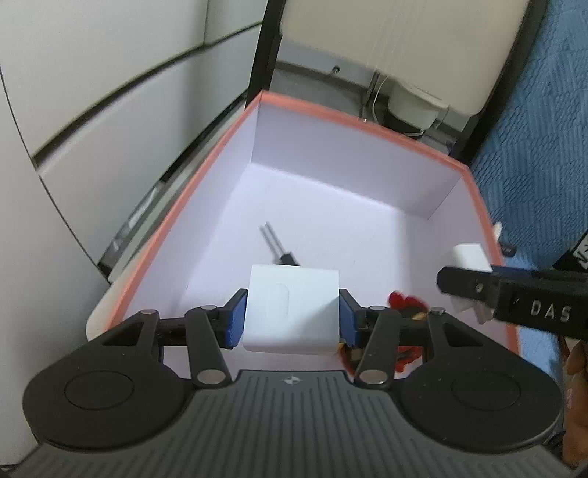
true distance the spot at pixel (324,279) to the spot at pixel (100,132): 325 millimetres
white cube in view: Yes
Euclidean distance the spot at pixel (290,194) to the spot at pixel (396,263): 176 millimetres
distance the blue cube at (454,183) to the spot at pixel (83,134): Not in view
